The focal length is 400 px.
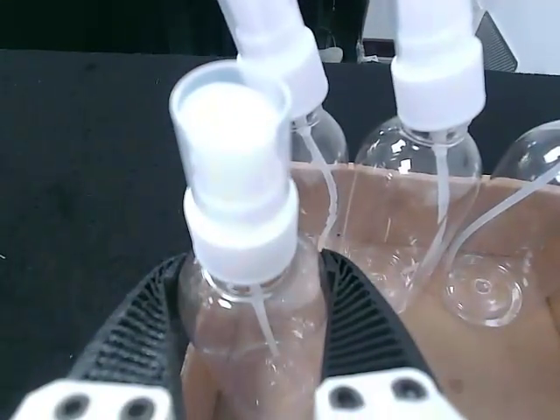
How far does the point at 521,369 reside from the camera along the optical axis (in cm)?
17.0

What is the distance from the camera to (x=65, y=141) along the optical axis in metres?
0.253

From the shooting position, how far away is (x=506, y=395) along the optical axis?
164 millimetres

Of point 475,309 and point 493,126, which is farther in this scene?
point 493,126

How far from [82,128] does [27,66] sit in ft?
0.287

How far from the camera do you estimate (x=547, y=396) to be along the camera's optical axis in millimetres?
163

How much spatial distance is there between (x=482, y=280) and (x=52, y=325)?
0.676 ft

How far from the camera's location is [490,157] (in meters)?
0.246

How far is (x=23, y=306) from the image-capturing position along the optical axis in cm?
19.2

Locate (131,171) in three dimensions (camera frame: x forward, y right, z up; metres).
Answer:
(0.238, -0.086, 0.020)

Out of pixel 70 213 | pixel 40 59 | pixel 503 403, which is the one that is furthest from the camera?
pixel 40 59

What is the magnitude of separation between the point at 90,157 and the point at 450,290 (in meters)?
0.216

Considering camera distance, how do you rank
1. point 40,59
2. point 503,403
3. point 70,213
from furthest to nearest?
point 40,59 > point 70,213 > point 503,403

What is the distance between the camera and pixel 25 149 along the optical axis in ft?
0.820

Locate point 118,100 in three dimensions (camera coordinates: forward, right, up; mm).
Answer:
(273, -107, 72)

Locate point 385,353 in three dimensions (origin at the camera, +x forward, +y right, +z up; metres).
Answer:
(0.085, 0.024, -0.032)

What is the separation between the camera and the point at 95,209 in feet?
0.732

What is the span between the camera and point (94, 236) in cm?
21.3

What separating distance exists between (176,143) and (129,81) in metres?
0.072

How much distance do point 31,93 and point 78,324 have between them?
7.13 inches

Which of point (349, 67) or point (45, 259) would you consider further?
point (349, 67)

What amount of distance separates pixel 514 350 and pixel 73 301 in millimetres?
204

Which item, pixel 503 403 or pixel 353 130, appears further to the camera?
pixel 353 130
